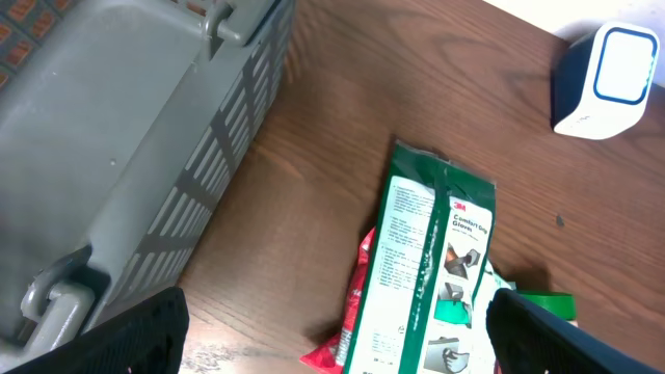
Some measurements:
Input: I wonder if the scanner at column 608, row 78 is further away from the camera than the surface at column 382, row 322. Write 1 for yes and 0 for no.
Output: 1
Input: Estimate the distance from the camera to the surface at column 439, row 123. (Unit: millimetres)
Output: 437 millimeters
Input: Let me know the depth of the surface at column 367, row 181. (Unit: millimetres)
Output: 406 millimeters
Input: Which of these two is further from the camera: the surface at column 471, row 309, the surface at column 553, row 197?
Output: the surface at column 553, row 197
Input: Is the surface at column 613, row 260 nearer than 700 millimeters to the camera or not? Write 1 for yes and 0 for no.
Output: 1
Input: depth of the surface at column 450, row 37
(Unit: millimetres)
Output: 466 millimeters
